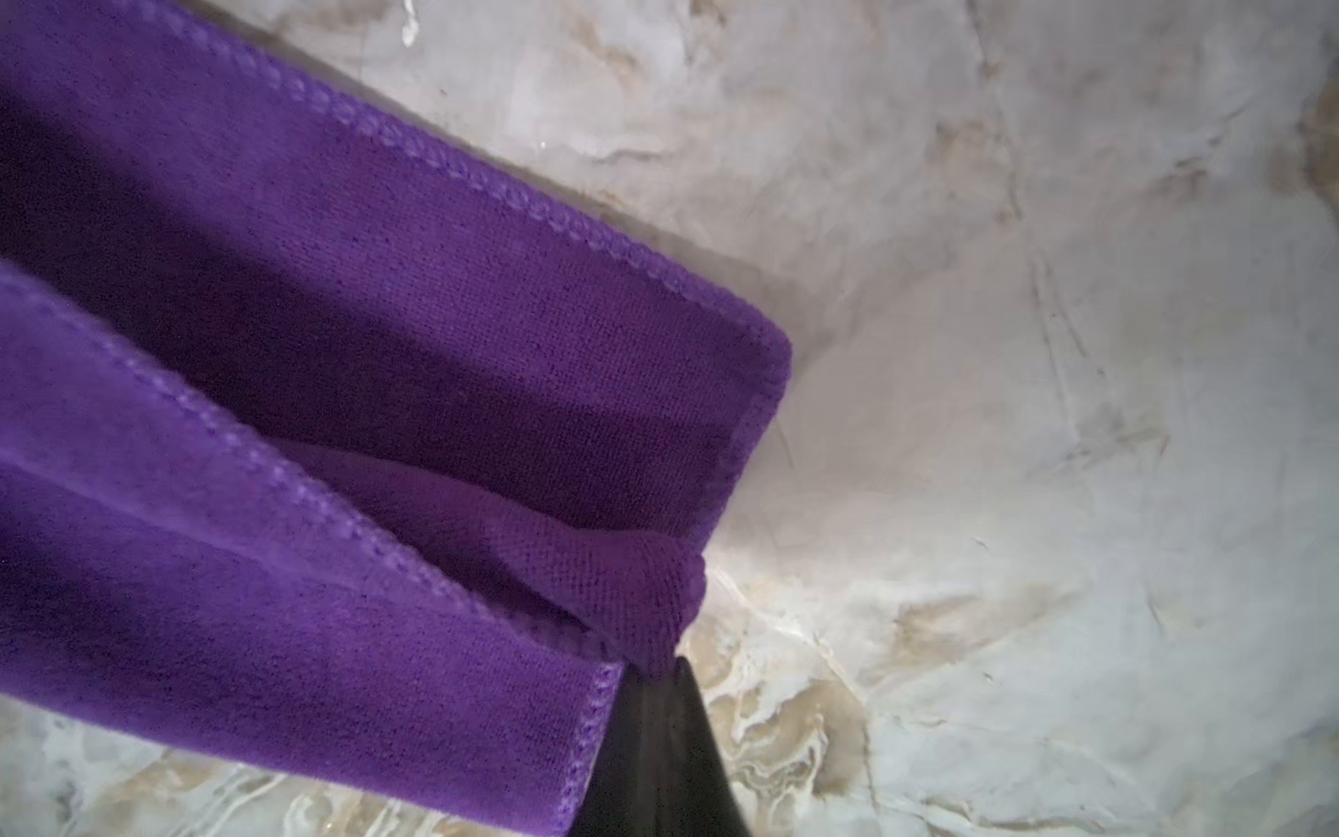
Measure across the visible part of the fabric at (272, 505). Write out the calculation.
Physical size ≈ 15.4 cm
Opposite edges: (180, 745), (419, 129)
Apparent size = sqrt((419 - 180)^2 + (745 - 129)^2) = 661 px
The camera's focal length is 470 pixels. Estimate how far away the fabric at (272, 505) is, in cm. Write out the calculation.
Depth = focal length * physical size / apparent size = 470 * 15.4 / 661 = 11.0 cm
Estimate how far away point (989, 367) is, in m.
0.12
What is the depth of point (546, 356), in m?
0.11
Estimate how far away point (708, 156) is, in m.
0.10
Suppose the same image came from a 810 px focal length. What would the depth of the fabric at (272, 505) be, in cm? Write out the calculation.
Depth = focal length * physical size / apparent size = 810 * 15.4 / 661 = 18.9 cm
